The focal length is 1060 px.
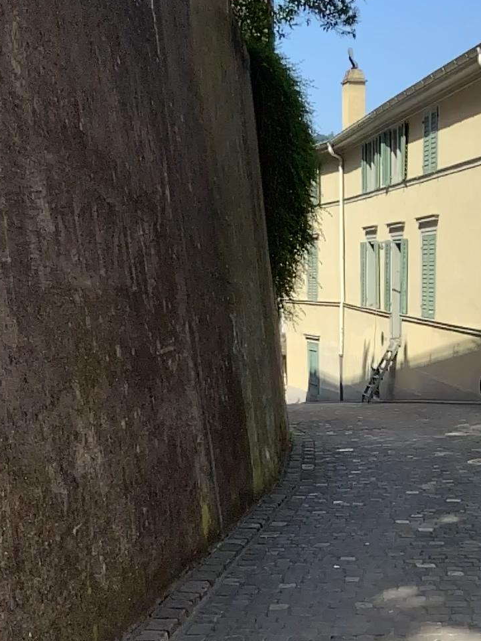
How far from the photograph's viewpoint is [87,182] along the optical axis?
4.59 meters

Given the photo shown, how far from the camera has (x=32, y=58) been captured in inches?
162

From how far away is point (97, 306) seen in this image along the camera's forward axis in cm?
452

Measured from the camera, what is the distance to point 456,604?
15.5 feet

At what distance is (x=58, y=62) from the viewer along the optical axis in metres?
4.40

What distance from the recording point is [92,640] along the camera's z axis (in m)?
4.05

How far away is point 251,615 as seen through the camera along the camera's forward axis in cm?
472
